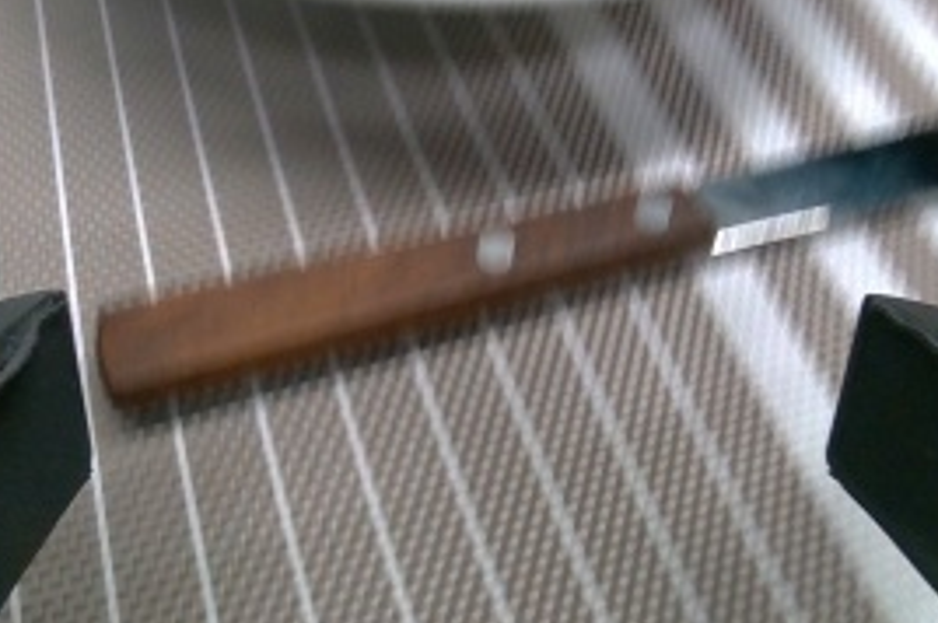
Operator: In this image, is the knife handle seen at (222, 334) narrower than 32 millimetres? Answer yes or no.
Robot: yes
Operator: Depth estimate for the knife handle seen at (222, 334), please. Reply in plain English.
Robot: Roughly 118 millimetres.
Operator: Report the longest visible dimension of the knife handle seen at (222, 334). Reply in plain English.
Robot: Roughly 103 millimetres at its longest.
